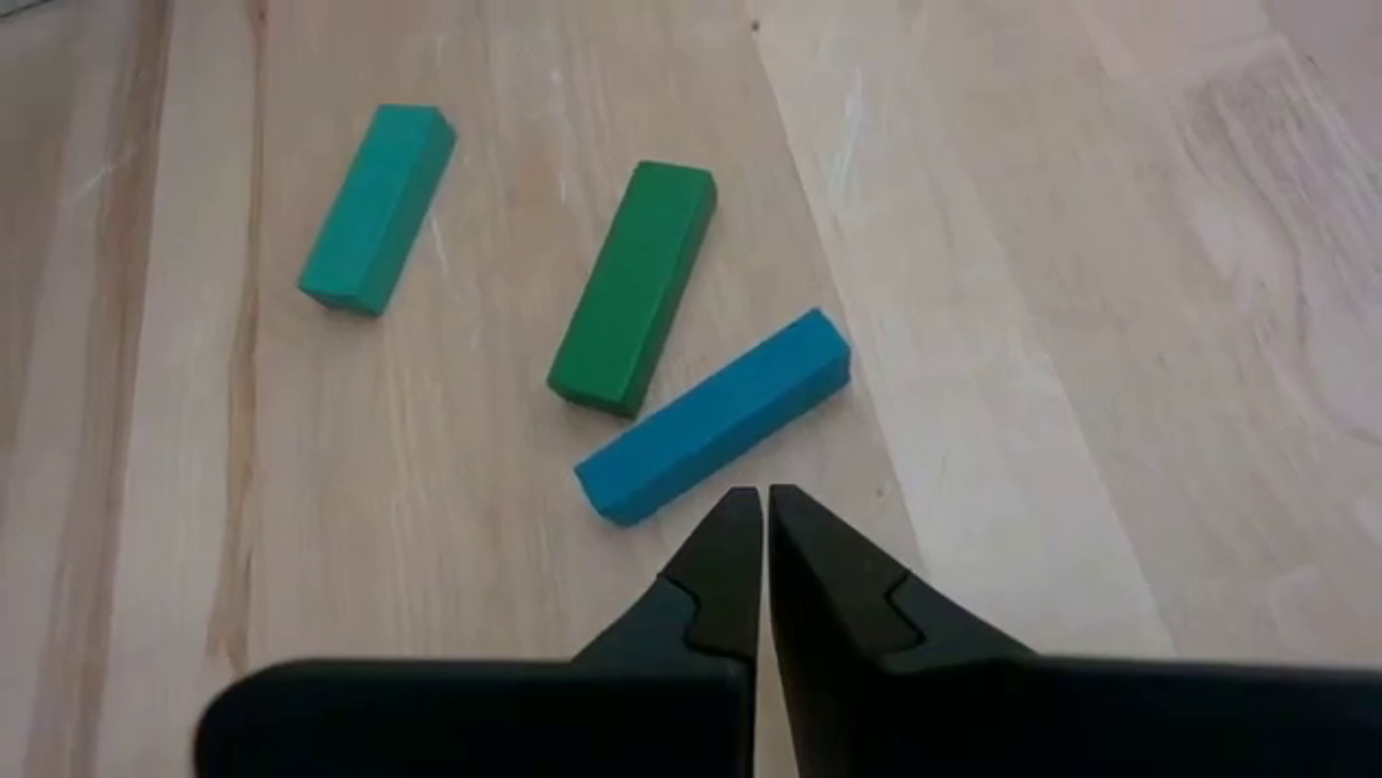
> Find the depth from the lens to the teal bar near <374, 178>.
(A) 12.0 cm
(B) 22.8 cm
(B) 22.8 cm
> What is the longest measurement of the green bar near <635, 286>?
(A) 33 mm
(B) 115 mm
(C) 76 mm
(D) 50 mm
(C) 76 mm
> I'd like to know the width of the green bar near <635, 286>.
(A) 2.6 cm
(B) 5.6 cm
(A) 2.6 cm
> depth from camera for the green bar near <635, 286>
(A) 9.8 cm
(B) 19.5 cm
(B) 19.5 cm
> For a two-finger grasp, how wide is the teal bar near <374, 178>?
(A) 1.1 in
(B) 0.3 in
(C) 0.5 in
(A) 1.1 in
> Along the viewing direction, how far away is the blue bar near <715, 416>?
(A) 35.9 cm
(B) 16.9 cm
(B) 16.9 cm
